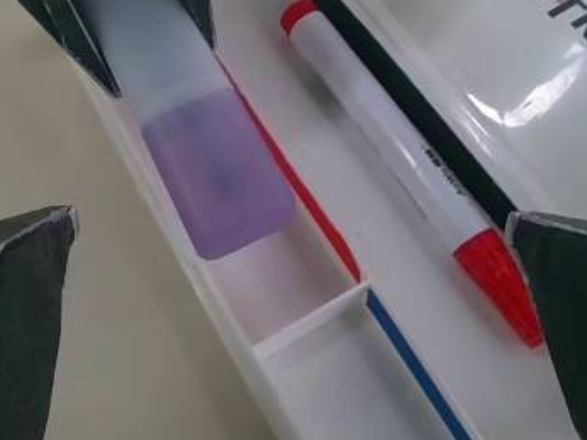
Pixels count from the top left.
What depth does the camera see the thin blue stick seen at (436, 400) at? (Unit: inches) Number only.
6.9

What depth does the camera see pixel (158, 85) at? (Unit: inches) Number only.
6.3

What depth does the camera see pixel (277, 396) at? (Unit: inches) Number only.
6.9

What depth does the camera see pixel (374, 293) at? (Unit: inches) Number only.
7.2

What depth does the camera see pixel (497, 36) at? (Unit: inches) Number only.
7.8

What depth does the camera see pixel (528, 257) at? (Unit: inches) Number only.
3.9

